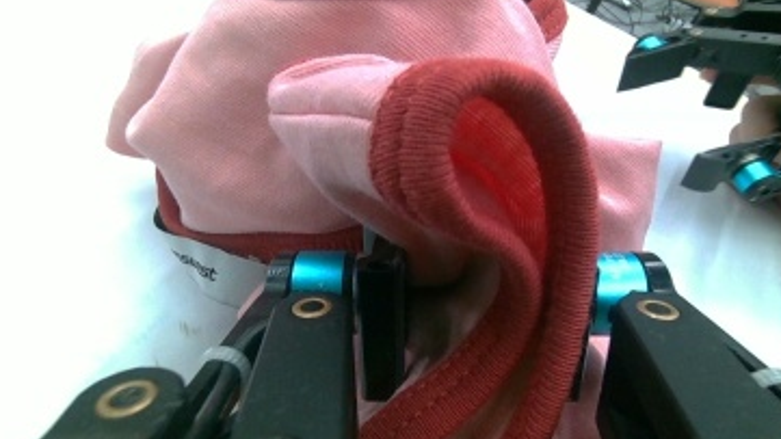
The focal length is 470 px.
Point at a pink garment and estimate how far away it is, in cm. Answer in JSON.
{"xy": [353, 104], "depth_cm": 7.3}
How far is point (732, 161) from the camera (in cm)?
21.3
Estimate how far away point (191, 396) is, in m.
0.06
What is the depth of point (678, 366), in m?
0.06
